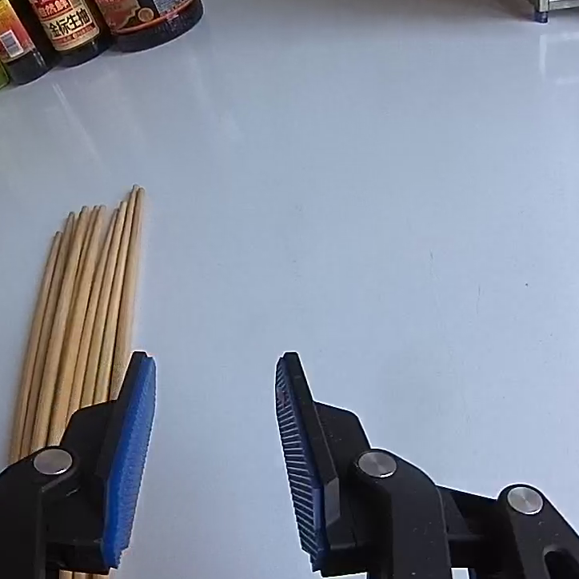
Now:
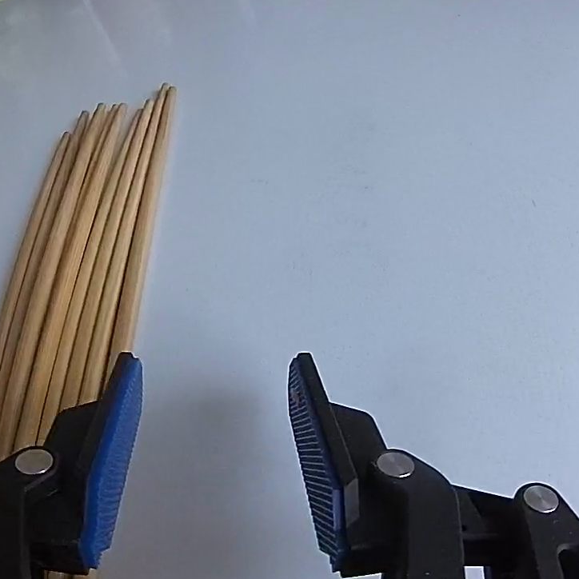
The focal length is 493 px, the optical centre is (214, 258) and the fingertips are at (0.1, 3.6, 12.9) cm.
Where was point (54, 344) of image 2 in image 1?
[64, 412]
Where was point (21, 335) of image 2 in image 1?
[38, 405]
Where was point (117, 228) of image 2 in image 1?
[106, 311]
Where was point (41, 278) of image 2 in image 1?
[50, 356]
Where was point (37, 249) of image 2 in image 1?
[45, 332]
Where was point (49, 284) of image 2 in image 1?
[56, 360]
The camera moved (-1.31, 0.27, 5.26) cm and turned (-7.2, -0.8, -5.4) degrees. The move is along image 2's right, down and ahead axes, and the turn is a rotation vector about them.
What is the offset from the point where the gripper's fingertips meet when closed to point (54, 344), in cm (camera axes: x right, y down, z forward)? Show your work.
In image 1: (64, 412)
Lens distortion: too large to triangulate
Depth by eye ≈ 17.0 cm
Right of the camera ≈ -5.8 cm
Down from the camera ≈ 3.1 cm
From the fingertips = (right, down, depth) − fingertips = (-5.8, 3.1, 17.0) − (0.1, 3.6, 12.9) = (-5.9, -0.5, 4.1) cm
Between the fingers? no
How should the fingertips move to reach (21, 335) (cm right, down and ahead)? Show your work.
In image 1: (38, 405)
Lens distortion: too large to triangulate
Depth by eye ≈ 17.3 cm
Right of the camera ≈ -7.2 cm
Down from the camera ≈ 2.9 cm
From the fingertips = (right, down, depth) − fingertips = (-7.2, 2.9, 17.3) − (0.1, 3.6, 12.9) = (-7.3, -0.7, 4.4) cm
Between the fingers? no
